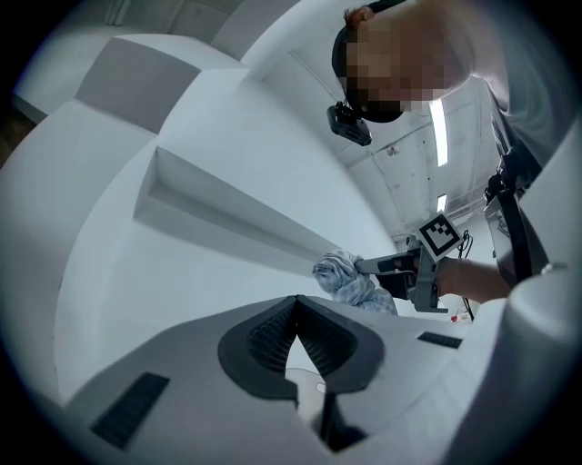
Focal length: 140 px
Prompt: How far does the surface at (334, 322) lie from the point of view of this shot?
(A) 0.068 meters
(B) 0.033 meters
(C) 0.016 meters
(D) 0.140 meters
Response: A

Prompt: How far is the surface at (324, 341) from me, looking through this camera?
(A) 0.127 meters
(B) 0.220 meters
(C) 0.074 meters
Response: C

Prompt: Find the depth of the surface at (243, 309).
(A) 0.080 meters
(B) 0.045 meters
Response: A

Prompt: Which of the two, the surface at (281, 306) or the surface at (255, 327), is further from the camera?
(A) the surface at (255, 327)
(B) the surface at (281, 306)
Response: B

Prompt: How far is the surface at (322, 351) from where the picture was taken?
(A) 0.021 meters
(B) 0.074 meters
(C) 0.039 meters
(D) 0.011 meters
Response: B

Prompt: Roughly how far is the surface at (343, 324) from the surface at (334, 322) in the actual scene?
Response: 0.006 meters

